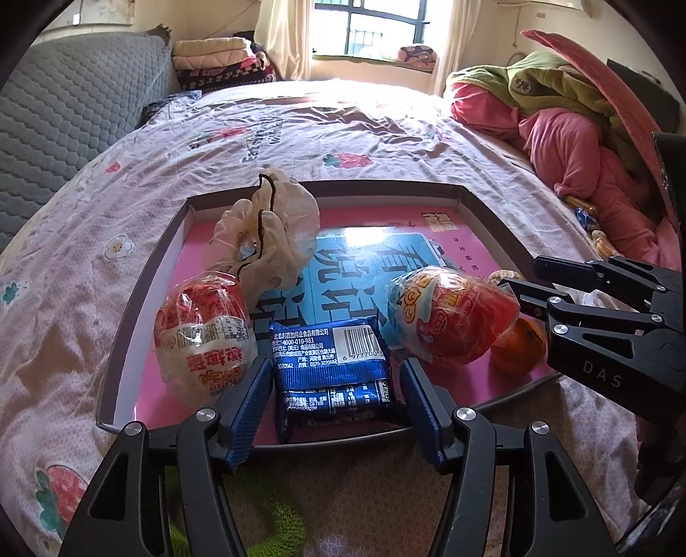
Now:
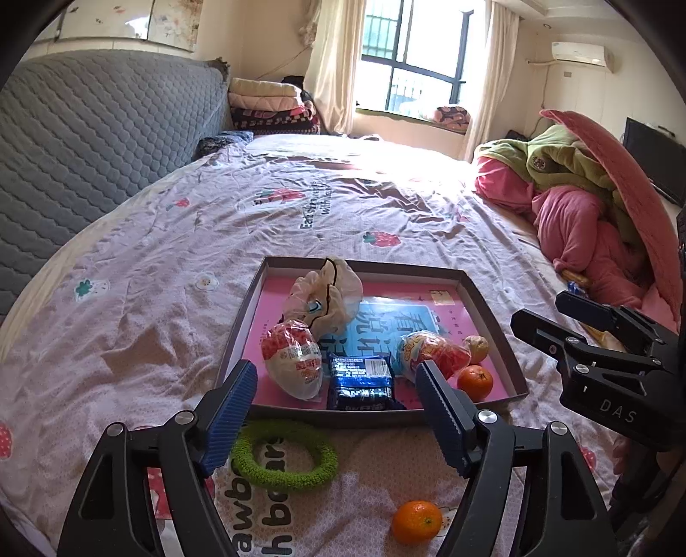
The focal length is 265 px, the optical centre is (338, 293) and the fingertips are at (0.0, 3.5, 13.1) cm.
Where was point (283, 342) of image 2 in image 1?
[172, 316]
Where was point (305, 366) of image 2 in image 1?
[206, 364]
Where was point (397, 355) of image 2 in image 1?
[390, 312]
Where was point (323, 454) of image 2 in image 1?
[276, 520]
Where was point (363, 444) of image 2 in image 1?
[348, 483]
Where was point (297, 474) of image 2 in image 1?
out of view
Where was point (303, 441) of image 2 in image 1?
[246, 493]
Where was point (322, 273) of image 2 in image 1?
[255, 198]
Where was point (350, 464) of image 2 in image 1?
[329, 522]
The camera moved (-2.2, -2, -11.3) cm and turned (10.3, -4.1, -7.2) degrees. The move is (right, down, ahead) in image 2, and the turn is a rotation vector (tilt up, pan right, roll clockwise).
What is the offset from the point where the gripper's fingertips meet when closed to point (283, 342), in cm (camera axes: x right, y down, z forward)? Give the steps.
Match in image 1: (172, 316)
Lens distortion: too large to triangulate
Depth ≈ 21.8 cm
Right of the camera ≈ -4.7 cm
Down from the camera ≈ 4.1 cm
From the fingertips = (right, down, depth) - fingertips = (-4.7, 4.1, 21.8) - (0.0, 3.5, 13.1) = (-4.7, 0.6, 8.7) cm
Between the fingers? no
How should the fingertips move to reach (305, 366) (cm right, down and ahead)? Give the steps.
Match in image 1: (206, 364)
Lens distortion: large, but it mostly cancels out here
With the camera's turn undone = (206, 364) rotated by (-10.3, 4.1, 7.2) degrees = (211, 398)
Shift in x = 211 - 305 = -94 px
Pixels from centre = 211 - 338 = -127 px
Depth = (focal length × move right - pixels from centre × move ahead) / shift = (265 × (-2.2) - (-127) × (-11.3)) / (-94) = (-583 - 1435.1) / (-94) = -2018.1 / (-94) = 21.5 cm
Right of the camera ≈ -2.8 cm
Down from the camera ≈ 6.1 cm
From the fingertips = (right, down, depth) - fingertips = (-2.8, 6.1, 21.5) - (0.0, 3.5, 13.1) = (-2.8, 2.6, 8.4) cm
Between the fingers? no
